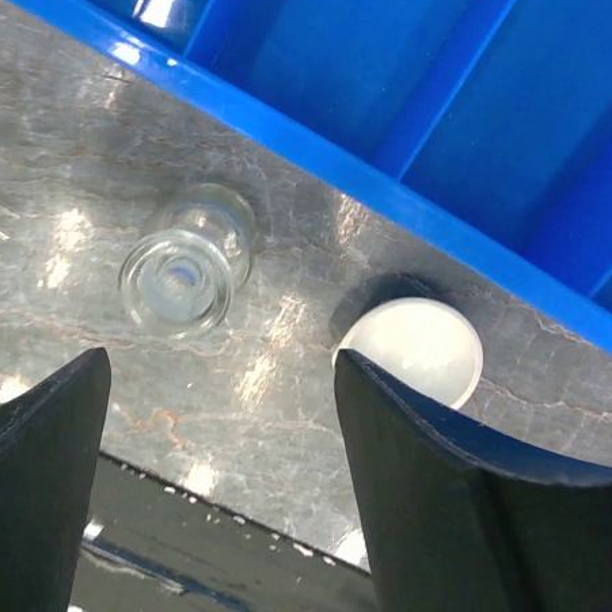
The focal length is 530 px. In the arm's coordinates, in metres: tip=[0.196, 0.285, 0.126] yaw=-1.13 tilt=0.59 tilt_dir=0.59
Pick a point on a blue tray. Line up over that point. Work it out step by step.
Blue tray: at (479, 99)
Where the gripper would land: (245, 268)
Error right in the image ≈ 0.098 m
Error up in the image ≈ 0.075 m
Image right, in the arm's axes = (cos(yaw), sin(yaw)) = (cos(-1.13), sin(-1.13)) = (0.427, -0.904)
Image up, in the arm's axes = (-sin(yaw), cos(yaw)) = (0.904, 0.427)
Move = error right * image right + error up * image up = 0.098 * (0.427, -0.904) + 0.075 * (0.904, 0.427) = (0.110, -0.057) m
Goal = tip + move = (0.196, 0.285) + (0.110, -0.057) = (0.306, 0.228) m
Length of the move = sqrt(0.110^2 + (-0.057)^2) = 0.124 m
Lined up already (within 0.02 m)? 0.124 >= 0.02, so no
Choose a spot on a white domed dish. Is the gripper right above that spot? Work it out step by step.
White domed dish: at (418, 339)
Where the gripper would land: (245, 268)
Error right in the image ≈ 0.080 m
Error up in the image ≈ -0.031 m
Image right, in the arm's axes = (cos(yaw), sin(yaw)) = (cos(-1.13), sin(-1.13)) = (0.427, -0.904)
Image up, in the arm's axes = (-sin(yaw), cos(yaw)) = (0.904, 0.427)
Move = error right * image right + error up * image up = 0.080 * (0.427, -0.904) + (-0.031) * (0.904, 0.427) = (0.006, -0.086) m
Goal = tip + move = (0.196, 0.285) + (0.006, -0.086) = (0.202, 0.199) m
Length of the move = sqrt(0.006^2 + (-0.086)^2) = 0.086 m
Lined up (within 0.02 m)? 0.086 >= 0.02, so no
